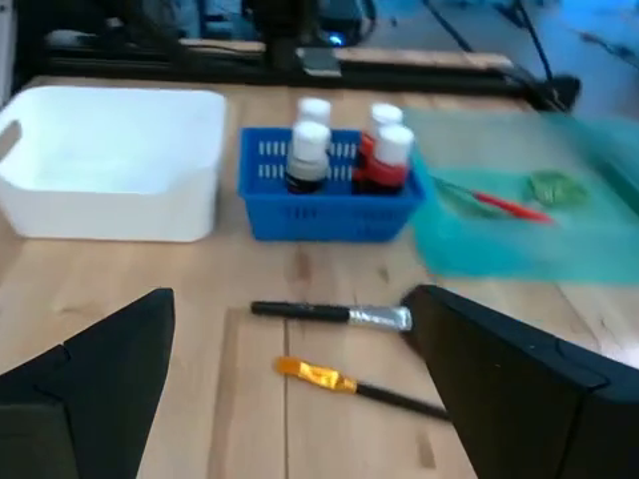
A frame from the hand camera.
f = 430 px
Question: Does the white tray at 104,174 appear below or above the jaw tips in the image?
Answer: above

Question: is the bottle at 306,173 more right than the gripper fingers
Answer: yes

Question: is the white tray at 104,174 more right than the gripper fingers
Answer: no

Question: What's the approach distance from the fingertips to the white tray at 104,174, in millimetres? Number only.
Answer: 343

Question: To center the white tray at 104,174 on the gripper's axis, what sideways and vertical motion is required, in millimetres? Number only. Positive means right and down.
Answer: -175, 40

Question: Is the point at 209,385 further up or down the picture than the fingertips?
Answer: down

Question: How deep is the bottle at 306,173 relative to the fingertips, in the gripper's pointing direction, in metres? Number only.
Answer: 0.240

